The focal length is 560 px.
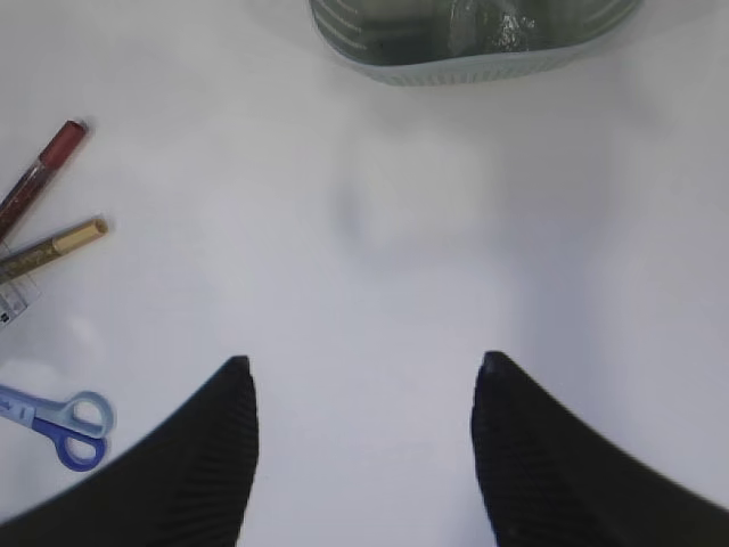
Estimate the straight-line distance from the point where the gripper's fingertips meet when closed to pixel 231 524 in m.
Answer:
0.04

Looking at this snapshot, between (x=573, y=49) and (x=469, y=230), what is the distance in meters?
0.12

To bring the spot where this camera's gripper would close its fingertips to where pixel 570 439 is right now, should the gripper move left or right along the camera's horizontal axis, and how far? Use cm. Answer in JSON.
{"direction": "right", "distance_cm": 3.2}

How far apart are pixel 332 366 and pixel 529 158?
17.4 cm

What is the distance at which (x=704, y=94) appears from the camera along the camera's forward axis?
308 mm

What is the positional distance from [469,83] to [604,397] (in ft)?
0.65

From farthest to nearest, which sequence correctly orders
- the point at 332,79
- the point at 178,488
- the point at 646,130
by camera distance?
the point at 332,79 → the point at 646,130 → the point at 178,488

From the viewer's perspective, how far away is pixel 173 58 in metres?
0.36

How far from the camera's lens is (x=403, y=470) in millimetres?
351

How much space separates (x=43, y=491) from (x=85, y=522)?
0.41 meters

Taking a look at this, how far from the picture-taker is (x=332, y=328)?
352 mm

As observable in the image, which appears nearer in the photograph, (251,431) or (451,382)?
(251,431)

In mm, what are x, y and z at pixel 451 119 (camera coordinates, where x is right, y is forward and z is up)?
(50, 332, 79)

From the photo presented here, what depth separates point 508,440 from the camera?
9.7 centimetres

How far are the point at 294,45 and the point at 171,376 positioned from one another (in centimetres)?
22.8

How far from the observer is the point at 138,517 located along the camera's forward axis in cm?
6.4

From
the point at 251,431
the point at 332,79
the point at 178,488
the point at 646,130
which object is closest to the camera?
the point at 178,488

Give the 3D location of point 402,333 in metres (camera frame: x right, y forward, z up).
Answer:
(0.022, 0.345, -0.050)

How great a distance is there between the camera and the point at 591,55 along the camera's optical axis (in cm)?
31.7

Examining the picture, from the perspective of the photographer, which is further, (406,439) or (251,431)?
(406,439)

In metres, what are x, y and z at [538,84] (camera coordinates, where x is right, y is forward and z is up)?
(0.098, 0.323, 0.096)

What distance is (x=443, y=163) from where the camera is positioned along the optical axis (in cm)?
33.4

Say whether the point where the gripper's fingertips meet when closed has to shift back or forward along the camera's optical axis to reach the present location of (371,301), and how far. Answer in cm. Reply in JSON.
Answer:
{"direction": "forward", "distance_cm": 22.6}

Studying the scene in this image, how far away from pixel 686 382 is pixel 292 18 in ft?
1.03

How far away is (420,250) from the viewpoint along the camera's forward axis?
1.116 feet

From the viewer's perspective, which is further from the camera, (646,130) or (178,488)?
(646,130)

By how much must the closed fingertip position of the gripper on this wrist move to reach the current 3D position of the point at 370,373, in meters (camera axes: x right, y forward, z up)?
(0.004, 0.229, -0.050)
